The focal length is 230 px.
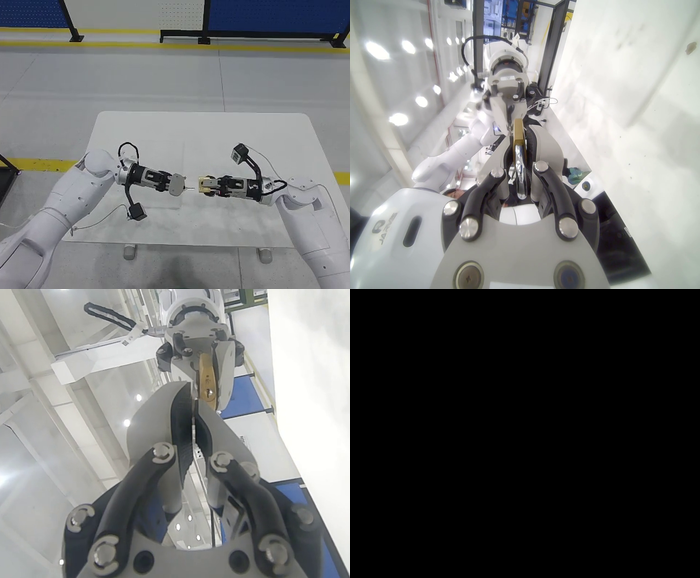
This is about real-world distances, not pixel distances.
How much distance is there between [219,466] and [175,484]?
0.020 metres

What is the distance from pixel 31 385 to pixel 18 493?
153.3 centimetres

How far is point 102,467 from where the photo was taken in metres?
4.346

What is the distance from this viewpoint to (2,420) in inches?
118.22

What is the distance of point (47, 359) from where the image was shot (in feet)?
10.990

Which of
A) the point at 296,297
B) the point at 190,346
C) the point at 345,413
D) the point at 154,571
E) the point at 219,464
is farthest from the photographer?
the point at 296,297

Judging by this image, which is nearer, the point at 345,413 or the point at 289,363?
the point at 345,413

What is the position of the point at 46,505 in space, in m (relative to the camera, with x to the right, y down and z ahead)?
(-1.803, 1.004, 3.469)

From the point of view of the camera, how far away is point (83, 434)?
13.046ft

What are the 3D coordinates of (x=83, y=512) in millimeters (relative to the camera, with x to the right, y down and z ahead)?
(-31, 26, 83)

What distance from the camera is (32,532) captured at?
10.689 ft

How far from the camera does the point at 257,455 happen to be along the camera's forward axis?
3008 mm

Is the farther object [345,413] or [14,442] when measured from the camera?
[14,442]

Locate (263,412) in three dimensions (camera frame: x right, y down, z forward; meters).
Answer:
(1.489, -0.342, 3.693)

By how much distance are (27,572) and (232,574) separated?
13.209 feet

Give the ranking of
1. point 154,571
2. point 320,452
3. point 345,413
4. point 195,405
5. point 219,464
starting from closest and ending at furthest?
point 154,571, point 219,464, point 195,405, point 345,413, point 320,452

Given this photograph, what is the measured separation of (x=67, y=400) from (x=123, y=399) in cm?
147.4

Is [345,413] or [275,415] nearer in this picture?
[345,413]

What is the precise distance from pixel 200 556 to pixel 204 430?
0.055m

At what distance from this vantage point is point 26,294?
127.59 inches

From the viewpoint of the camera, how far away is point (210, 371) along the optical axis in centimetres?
17.9

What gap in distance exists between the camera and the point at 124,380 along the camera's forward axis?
16.562 feet

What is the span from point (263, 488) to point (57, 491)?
13.337ft
